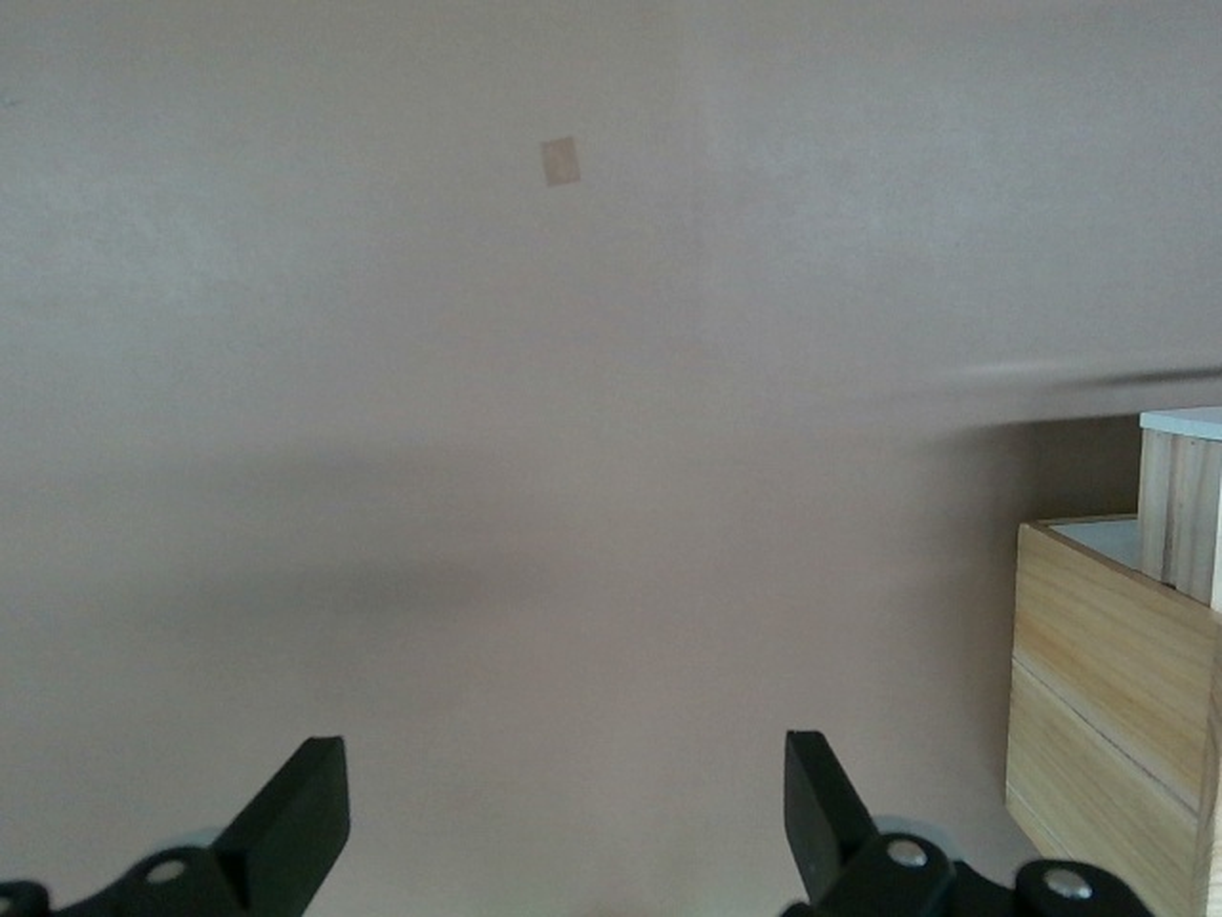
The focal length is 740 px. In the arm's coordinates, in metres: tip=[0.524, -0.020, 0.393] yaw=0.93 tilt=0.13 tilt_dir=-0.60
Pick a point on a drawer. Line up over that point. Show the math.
Drawer: at (1182, 505)
Where the gripper would land: (600, 432)
Offset right in the picture ≈ 0.337 m
Offset up in the picture ≈ -0.023 m
Picture right, in the arm's axes = (cos(yaw), sin(yaw)) = (cos(0.93), sin(0.93)) = (0.598, 0.802)
Picture up, in the arm's axes = (-sin(yaw), cos(yaw)) = (-0.802, 0.598)
Move = offset right × picture right + offset up × picture up = 0.337 × (0.598, 0.802) + (-0.023) × (-0.802, 0.598) = (0.220, 0.257) m
New position = tip + move = (0.524, -0.020) + (0.220, 0.257) = (0.744, 0.237) m
Length of the move = √(0.220² + 0.257²) = 0.338 m
Lined up to begin with (within 0.02 m)? 0.338 ≥ 0.02, so no
